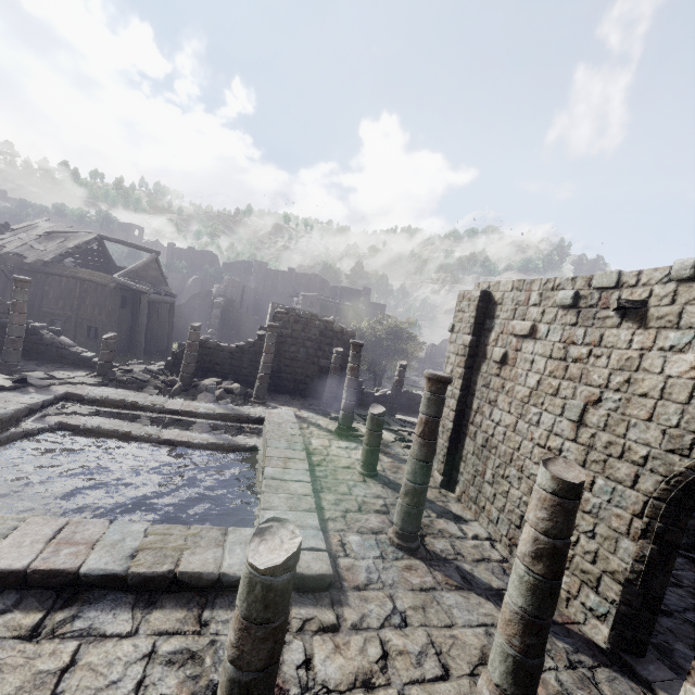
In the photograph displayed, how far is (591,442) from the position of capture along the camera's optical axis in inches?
278

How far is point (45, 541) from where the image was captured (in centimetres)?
537

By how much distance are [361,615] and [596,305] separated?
299 inches

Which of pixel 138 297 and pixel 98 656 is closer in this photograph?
pixel 98 656

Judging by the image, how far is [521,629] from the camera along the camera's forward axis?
4.33 meters

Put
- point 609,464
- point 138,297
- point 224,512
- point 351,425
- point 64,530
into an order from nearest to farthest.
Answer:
point 64,530 → point 609,464 → point 224,512 → point 351,425 → point 138,297

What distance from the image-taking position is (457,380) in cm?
1131

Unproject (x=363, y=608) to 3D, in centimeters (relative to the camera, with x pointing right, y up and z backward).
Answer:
(26, -434, -578)

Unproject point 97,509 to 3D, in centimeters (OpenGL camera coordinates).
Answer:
(-525, -341, -729)

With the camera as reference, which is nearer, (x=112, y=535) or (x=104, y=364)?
(x=112, y=535)

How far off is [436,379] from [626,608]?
496cm

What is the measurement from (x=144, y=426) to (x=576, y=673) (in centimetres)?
1311

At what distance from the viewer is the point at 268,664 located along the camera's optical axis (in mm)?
3527

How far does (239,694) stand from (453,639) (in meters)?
3.68

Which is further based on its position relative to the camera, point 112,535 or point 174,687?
point 112,535

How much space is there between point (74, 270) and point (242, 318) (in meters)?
20.3

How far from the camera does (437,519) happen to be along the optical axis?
937 cm

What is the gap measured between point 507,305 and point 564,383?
119 inches

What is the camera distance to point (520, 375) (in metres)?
9.19

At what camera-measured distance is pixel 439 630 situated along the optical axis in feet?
18.6

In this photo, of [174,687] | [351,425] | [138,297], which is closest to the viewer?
[174,687]

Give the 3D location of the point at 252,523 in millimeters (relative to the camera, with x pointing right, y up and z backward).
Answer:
(-2162, -4015, -7906)

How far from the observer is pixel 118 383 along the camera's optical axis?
49.3ft
